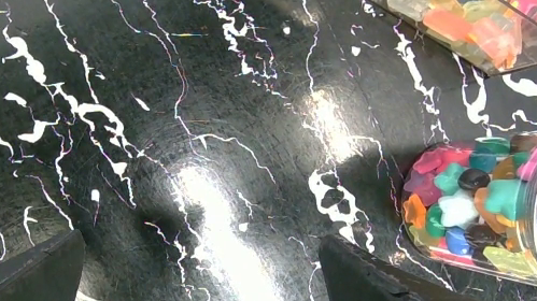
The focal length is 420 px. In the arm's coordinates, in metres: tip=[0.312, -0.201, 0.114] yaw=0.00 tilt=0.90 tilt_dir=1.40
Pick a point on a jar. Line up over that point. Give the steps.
Jar: at (484, 207)
Spot straight below the gripper: (167, 228)
Error right in the image ≈ 0.159 m
Error up in the image ≈ 0.015 m
Image right, in the arm's axes = (cos(yaw), sin(yaw)) = (cos(0.00), sin(0.00)) = (1.000, 0.000)
Image up, in the arm's axes = (-sin(yaw), cos(yaw)) = (0.000, 1.000)
Move = error right × image right + error up × image up = 0.159 × (1.000, 0.000) + 0.015 × (0.000, 1.000) = (0.159, 0.015) m
Goal = tip + move = (0.312, -0.201) + (0.159, 0.015) = (0.471, -0.186) m
Length of the move = √(0.159² + 0.015²) = 0.160 m
Lined up already (within 0.02 m)? 0.160 ≥ 0.02, so no
